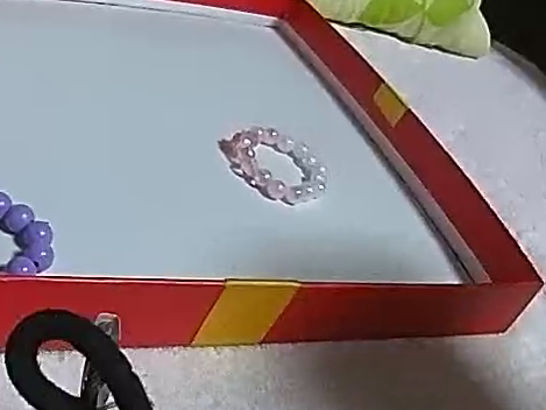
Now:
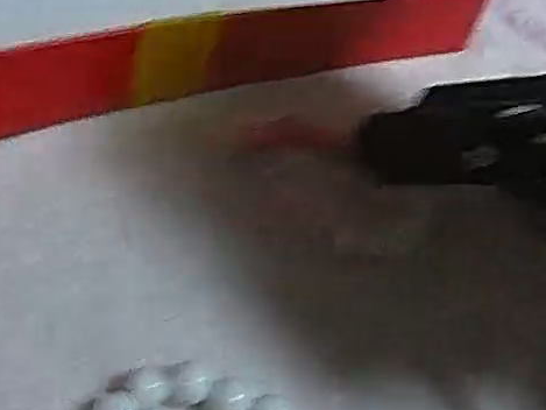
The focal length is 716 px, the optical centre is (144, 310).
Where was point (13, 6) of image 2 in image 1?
[96, 199]
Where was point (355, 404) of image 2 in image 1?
out of view
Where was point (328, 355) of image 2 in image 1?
out of view
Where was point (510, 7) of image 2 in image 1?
out of view
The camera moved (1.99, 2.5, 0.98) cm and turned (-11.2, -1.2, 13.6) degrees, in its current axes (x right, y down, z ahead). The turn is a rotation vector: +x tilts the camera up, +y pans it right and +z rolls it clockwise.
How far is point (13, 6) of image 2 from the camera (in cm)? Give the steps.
In image 1: (96, 199)
Lens distortion: too large to triangulate
Depth by eye ≈ 23.6 cm
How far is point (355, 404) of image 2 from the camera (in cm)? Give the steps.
In image 1: out of view, so can't triangulate
Depth by eye ≈ 16.2 cm
